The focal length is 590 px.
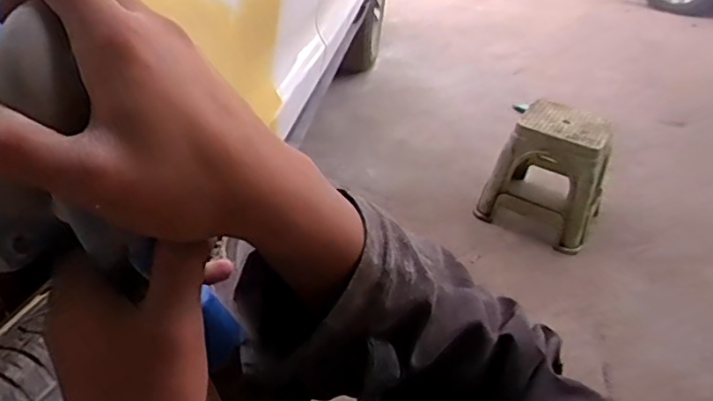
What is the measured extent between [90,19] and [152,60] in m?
0.025

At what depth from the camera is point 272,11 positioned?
0.873 m

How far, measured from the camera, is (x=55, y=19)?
215 mm

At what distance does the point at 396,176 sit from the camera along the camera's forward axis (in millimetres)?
2117

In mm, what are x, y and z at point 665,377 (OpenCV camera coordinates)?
(724, 416, 1381)

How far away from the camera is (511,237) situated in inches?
69.26

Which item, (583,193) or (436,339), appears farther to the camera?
(583,193)

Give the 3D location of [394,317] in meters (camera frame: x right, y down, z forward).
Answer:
(0.019, 0.058, 0.292)

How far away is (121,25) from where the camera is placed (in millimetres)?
214

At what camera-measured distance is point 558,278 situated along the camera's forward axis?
171.4 centimetres

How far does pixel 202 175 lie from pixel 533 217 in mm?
1618

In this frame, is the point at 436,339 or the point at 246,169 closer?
the point at 246,169

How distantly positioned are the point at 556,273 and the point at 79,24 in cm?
168.2

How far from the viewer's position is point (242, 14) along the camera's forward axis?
0.747 meters

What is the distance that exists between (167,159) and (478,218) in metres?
1.639

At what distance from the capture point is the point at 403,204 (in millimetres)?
2127

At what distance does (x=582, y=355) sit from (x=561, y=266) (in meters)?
0.264

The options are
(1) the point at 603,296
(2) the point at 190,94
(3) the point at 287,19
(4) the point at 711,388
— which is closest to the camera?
(2) the point at 190,94

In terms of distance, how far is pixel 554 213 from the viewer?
1713mm

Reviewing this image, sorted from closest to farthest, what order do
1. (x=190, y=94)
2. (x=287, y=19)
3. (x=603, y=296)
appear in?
(x=190, y=94), (x=287, y=19), (x=603, y=296)

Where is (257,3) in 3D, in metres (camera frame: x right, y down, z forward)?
(-0.133, -0.264, 0.790)

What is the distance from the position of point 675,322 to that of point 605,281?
0.241m

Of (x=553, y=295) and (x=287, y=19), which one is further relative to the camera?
(x=553, y=295)
